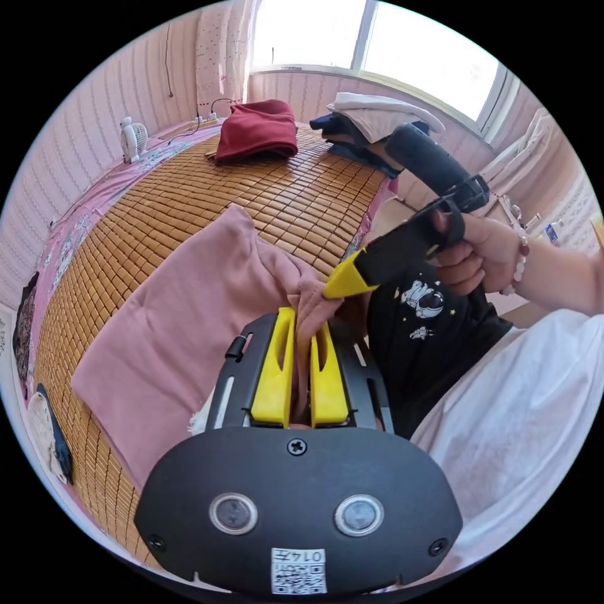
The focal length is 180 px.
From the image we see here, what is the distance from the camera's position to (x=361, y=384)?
0.071 metres

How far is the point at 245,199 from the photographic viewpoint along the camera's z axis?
0.374 metres

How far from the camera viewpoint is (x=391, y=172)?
0.556 meters

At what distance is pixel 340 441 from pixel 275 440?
20 millimetres

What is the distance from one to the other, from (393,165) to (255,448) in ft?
2.821

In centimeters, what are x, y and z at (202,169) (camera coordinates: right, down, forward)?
(-36.1, -49.1, 44.5)

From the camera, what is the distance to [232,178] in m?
0.412

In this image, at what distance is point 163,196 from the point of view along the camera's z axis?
14.97 inches

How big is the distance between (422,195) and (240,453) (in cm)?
204.1

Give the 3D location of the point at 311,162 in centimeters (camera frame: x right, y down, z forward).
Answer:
(2.1, -50.1, 48.6)

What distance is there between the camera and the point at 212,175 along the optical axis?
425mm

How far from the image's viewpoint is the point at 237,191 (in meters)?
0.384

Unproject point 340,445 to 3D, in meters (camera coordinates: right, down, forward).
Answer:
(0.011, 0.042, 0.045)

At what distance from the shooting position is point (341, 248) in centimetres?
34.6

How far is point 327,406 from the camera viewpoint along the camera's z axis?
0.062 m

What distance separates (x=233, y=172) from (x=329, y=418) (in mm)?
646

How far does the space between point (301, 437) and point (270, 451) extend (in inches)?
0.42

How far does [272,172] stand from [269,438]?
606 millimetres
